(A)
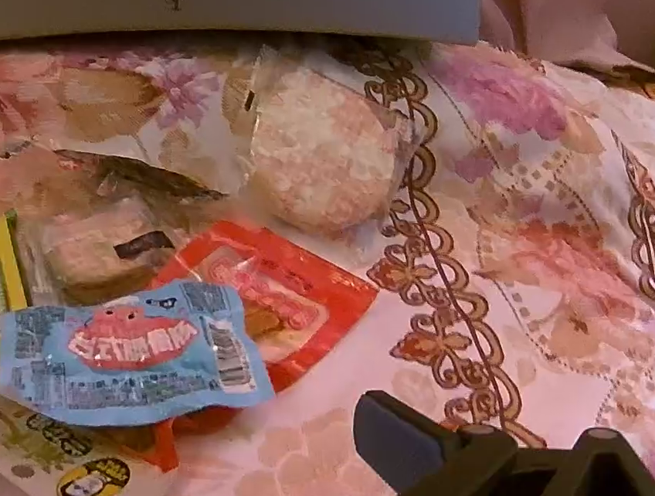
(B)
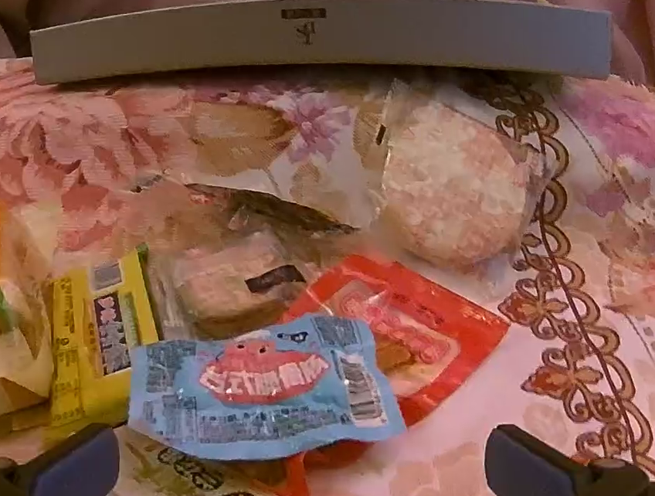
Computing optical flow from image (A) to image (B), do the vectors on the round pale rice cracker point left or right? right
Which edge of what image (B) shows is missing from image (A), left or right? left
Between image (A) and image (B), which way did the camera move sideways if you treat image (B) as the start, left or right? right
